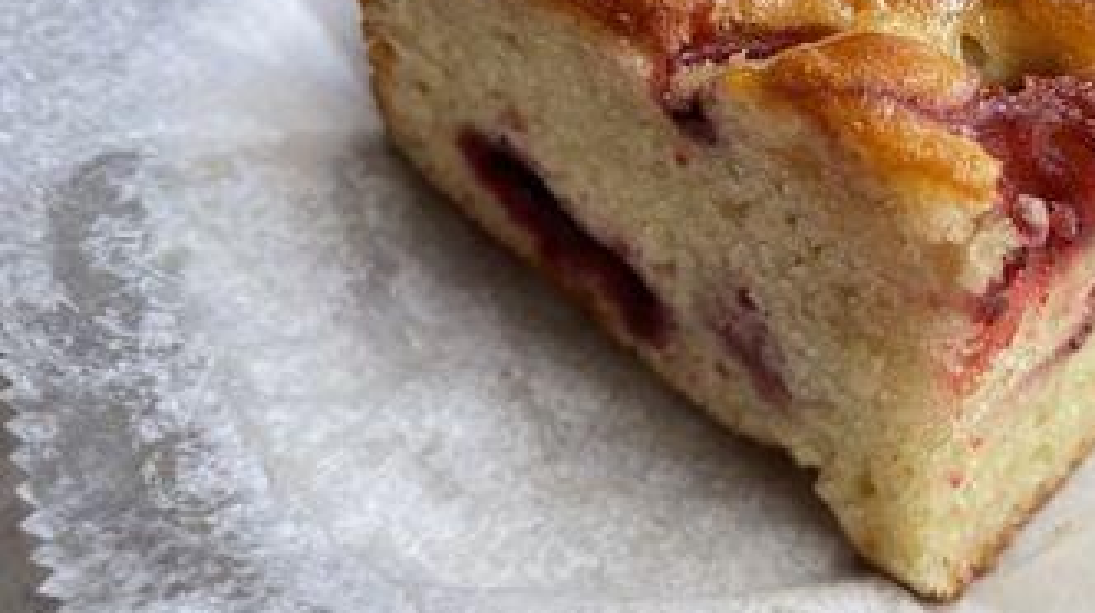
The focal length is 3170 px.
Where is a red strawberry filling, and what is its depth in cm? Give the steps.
Position in the image: (565, 238)
Endpoints: (463, 133), (664, 341)
Apparent span = sqrt((664 - 463)**2 + (341 - 133)**2) = 289 px
Actual span ~ 2.7 cm
Distance from the camera = focal length * actual span / apparent span = 3170 * 2.7 / 289 = 29.6 cm
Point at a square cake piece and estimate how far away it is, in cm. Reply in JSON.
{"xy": [905, 70], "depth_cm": 26.3}
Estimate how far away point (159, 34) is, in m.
0.31
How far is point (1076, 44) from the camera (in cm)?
27.0
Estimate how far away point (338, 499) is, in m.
0.27
